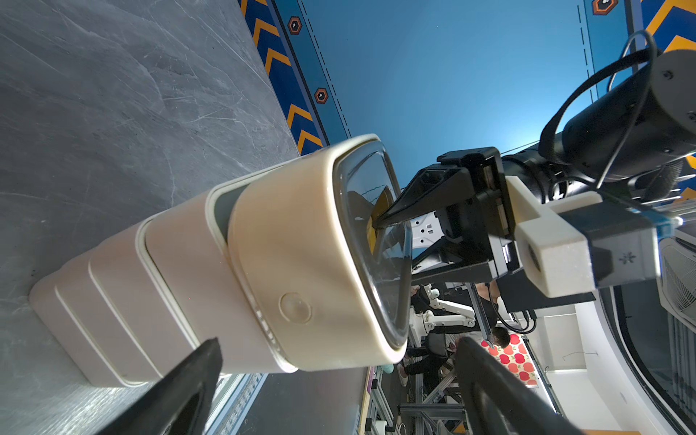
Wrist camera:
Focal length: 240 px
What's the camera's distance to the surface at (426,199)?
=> 20.2 centimeters
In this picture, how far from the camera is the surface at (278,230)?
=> 11.3 centimeters
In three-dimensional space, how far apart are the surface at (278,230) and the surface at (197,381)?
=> 5.8 centimeters
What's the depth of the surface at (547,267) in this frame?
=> 12.5 centimeters
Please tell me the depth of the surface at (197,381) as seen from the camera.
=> 7.8 centimeters
